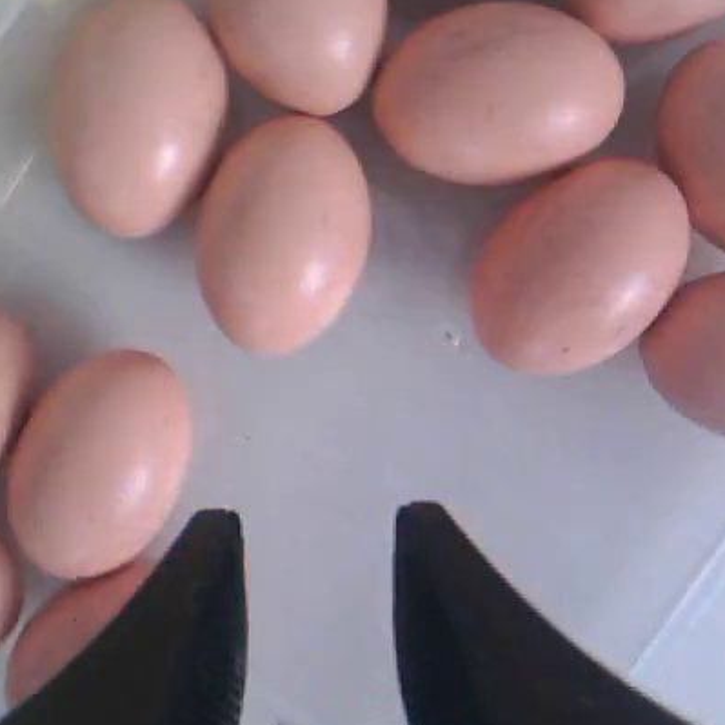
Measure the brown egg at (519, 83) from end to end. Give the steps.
Real span ≈ 5.5 cm
Edge pixels: (382, 129), (613, 52)
Span in pixels = sqrt((613 - 382)^2 + (129 - 52)^2) = 243 px
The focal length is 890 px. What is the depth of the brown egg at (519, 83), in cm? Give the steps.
Depth = focal length * real span / span in pixels = 890 * 5.5 / 243 = 20.1 cm
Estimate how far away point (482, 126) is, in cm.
20.3
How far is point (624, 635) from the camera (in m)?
0.258
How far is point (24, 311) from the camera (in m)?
0.256
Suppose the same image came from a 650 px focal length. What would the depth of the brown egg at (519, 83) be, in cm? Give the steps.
Depth = focal length * real span / span in pixels = 650 * 5.5 / 243 = 14.7 cm
